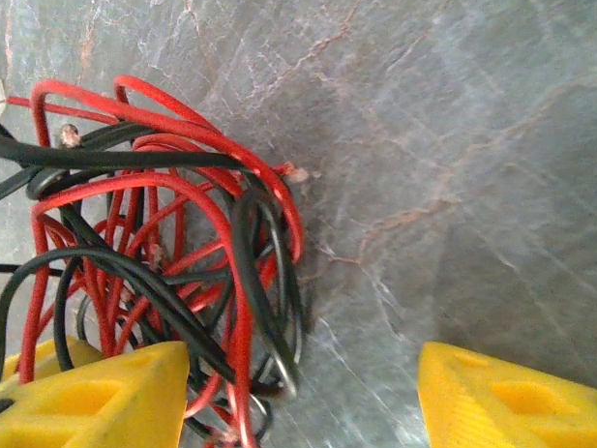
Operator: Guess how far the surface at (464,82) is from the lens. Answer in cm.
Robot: Looks like 8.4 cm.
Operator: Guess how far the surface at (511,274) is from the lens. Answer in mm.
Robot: 83 mm.
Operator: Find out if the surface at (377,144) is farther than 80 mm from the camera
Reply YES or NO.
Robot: YES
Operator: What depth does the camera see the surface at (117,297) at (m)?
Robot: Roughly 0.147 m from the viewpoint.
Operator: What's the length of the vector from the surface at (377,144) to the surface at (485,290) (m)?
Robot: My estimate is 0.044 m.
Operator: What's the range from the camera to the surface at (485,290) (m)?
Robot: Depth: 0.086 m.
